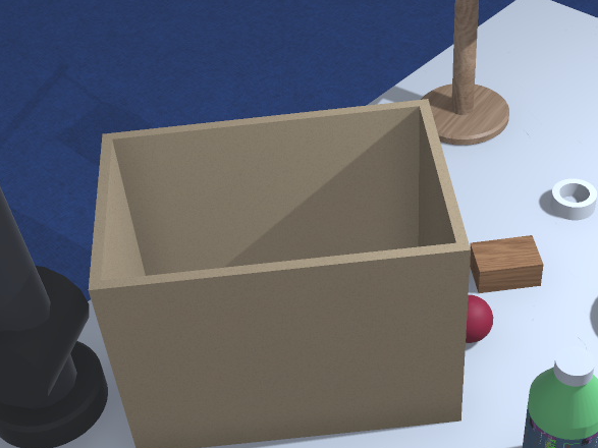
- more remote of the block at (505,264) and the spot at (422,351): the block at (505,264)
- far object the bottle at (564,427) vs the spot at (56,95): the spot at (56,95)
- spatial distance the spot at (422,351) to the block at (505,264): 0.211 metres
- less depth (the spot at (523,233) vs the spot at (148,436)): the spot at (148,436)
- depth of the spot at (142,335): 0.869 metres
